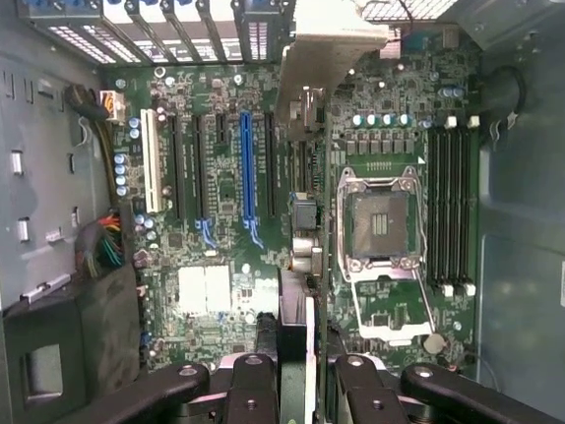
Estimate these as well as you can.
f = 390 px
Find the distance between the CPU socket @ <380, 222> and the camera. 34.9 cm
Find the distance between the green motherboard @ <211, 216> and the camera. 34.2 cm
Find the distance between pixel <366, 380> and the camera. 9.6 cm
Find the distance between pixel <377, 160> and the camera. 34.3 cm
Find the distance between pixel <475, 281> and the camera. 35.9 cm
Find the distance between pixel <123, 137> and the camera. 33.1 cm
